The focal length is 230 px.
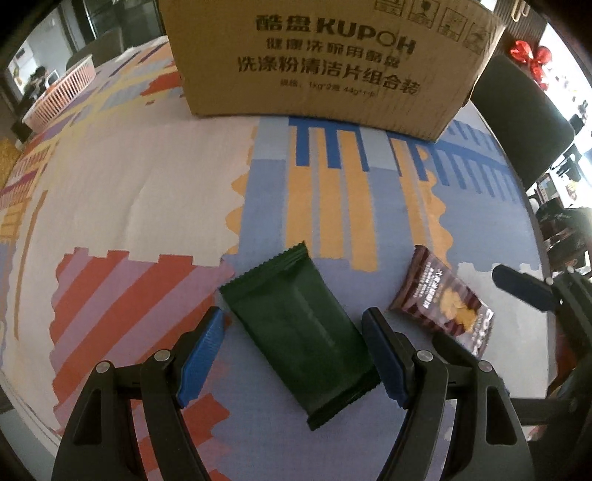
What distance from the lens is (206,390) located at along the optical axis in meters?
0.104

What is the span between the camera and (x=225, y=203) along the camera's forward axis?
0.465 ft

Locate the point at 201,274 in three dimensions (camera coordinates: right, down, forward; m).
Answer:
(-0.054, 0.013, 0.126)

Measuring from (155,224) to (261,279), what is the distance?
0.288 ft

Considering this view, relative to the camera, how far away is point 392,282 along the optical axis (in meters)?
0.128

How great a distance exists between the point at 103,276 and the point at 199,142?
0.130m

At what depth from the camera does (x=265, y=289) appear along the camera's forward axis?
0.380ft

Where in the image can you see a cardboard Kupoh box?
(329, 59)

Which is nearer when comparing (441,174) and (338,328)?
(338,328)

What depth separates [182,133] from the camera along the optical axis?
0.542 ft

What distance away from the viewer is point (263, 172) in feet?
0.495

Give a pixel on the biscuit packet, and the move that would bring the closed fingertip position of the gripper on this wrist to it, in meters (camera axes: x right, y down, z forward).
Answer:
[442,301], offset (0.090, -0.005, -0.017)

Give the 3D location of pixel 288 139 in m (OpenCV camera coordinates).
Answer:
(-0.004, -0.087, 0.162)

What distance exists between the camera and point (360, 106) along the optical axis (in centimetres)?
14.8

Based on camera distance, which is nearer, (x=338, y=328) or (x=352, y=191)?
(x=338, y=328)

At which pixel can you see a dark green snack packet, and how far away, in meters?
(301, 325), 0.111 meters

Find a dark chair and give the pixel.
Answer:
[518, 111]

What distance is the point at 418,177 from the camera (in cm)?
15.6

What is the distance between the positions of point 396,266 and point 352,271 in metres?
0.029

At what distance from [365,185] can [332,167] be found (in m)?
0.027

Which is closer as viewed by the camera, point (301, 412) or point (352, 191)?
point (301, 412)
